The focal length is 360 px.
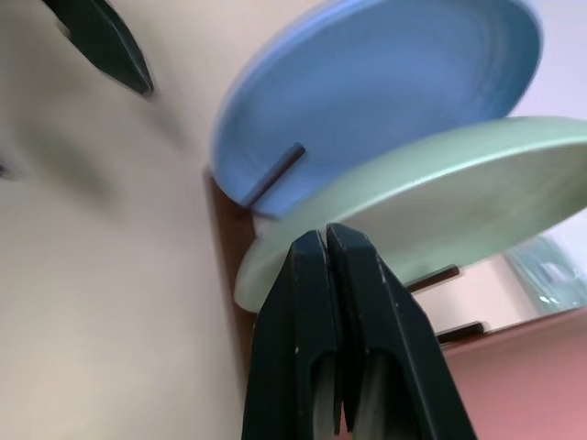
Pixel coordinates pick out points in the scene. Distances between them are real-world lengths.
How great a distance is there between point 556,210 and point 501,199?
32 millimetres

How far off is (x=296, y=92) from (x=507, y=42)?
0.353 ft

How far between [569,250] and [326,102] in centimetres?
53.8

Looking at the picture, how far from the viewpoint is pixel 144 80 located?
0.149m

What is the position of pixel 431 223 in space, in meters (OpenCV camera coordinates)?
(0.069, 0.001, 0.176)

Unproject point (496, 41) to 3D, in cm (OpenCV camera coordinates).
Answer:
(10.2, -8.8, 17.6)

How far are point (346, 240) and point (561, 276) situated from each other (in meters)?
0.544

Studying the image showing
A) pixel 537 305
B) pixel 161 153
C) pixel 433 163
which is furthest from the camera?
pixel 537 305

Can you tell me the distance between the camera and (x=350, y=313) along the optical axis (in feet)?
0.216

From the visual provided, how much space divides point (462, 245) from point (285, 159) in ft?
0.367

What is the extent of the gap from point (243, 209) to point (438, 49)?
0.500 ft

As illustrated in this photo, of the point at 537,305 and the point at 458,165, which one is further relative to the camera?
the point at 537,305

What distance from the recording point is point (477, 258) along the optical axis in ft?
0.705

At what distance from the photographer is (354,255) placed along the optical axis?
0.074 metres

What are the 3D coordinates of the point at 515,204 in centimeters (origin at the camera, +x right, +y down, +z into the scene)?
(11.3, -0.8, 18.0)

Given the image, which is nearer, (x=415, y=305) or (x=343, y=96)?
(x=415, y=305)

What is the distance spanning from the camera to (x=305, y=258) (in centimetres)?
7.5

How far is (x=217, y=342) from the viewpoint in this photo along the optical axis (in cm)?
21.4

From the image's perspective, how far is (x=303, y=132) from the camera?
0.671ft

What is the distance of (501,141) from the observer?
0.314ft

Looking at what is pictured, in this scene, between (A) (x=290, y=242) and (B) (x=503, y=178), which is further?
(B) (x=503, y=178)

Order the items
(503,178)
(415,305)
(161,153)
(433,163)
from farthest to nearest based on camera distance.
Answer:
(161,153)
(503,178)
(433,163)
(415,305)

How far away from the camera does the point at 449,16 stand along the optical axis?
0.513 feet
